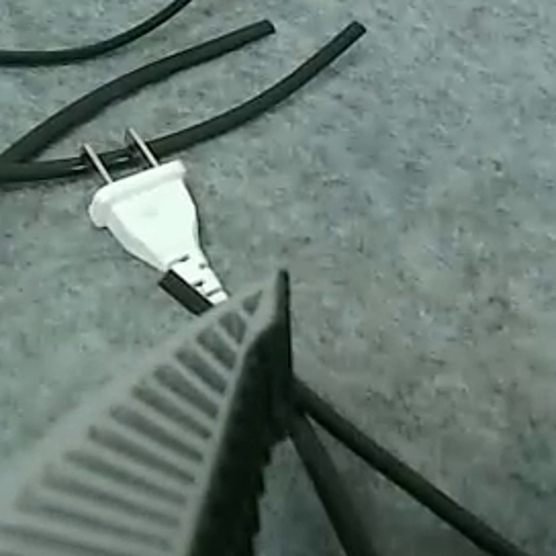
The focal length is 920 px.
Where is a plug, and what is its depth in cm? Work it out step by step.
Position in the image: (148, 209)
Edge pixels: (116, 236), (196, 210)
Apparent size = √((196 − 116)² + (236 − 210)²) = 84 px
Actual size ≈ 1.7 cm
Depth = focal length × actual size / apparent size = 920 × 1.7 / 84 = 18.6 cm
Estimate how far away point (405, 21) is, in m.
0.27
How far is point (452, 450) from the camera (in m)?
0.19
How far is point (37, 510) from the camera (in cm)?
8.4
